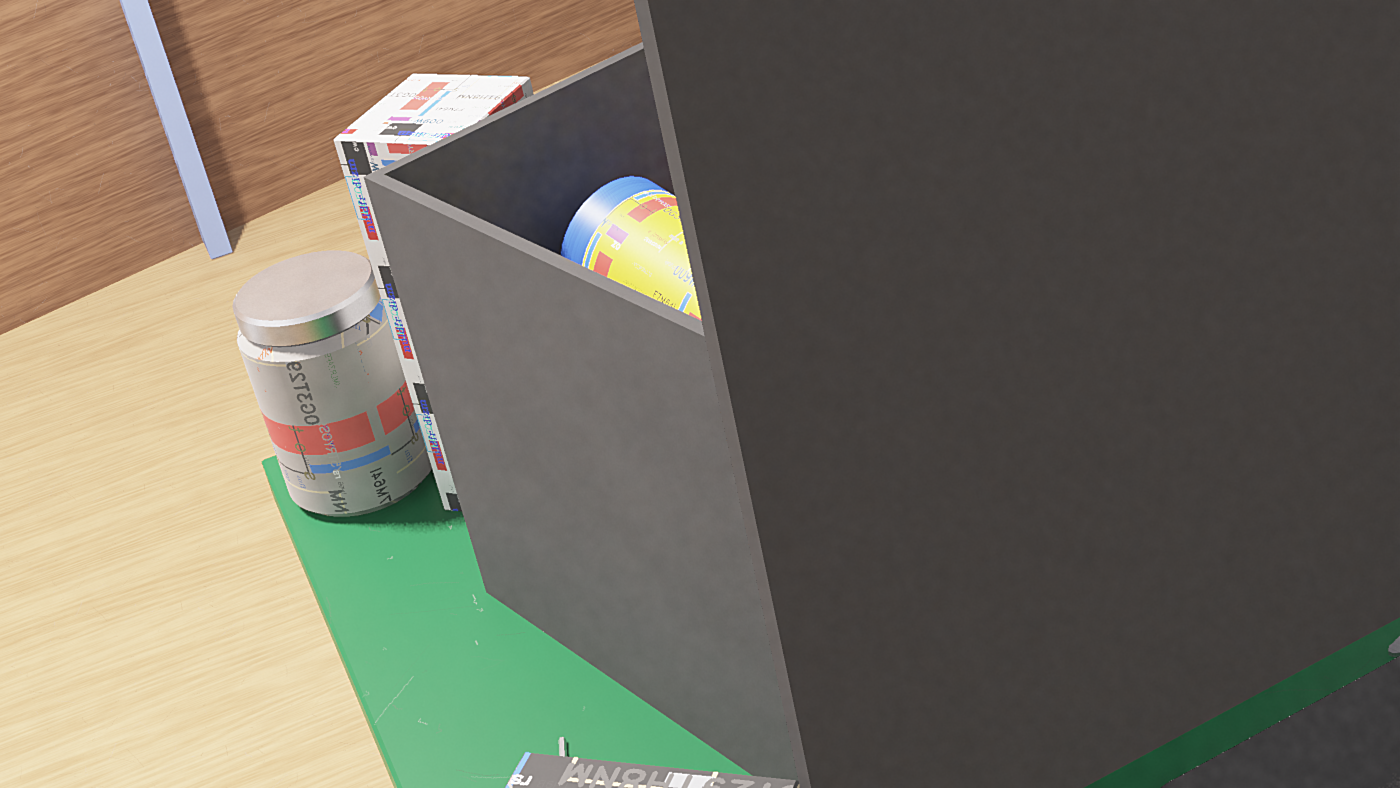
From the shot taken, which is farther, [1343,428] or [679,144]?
[1343,428]

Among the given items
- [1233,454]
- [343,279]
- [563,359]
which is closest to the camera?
[1233,454]

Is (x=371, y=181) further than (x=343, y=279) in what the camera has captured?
No

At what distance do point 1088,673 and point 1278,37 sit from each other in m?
0.19

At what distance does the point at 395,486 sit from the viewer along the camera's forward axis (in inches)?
42.13

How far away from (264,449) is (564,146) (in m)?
1.87

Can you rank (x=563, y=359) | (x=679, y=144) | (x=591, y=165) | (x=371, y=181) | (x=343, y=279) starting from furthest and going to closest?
(x=343, y=279)
(x=591, y=165)
(x=371, y=181)
(x=563, y=359)
(x=679, y=144)

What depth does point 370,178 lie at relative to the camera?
2.900ft

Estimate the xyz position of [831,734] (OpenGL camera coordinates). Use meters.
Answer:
(0.036, -0.093, -0.583)

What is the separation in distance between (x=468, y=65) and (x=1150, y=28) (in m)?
3.02

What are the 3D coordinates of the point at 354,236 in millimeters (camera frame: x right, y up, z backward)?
(-524, 239, -3221)

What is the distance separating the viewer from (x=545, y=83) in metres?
3.58

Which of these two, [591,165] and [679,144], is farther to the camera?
[591,165]

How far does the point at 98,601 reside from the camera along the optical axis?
2.50 metres

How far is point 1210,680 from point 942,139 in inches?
8.68

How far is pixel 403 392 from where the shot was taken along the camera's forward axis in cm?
106.1

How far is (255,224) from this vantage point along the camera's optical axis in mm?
3323

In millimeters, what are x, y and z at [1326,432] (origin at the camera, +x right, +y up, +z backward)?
(185, -11, -628)

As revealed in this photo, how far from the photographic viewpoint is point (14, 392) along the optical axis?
2992 mm

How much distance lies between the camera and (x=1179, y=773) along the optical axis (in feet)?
2.68

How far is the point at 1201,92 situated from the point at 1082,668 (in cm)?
17.3

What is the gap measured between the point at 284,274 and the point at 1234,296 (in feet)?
1.94

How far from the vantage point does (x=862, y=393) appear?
21.26 inches
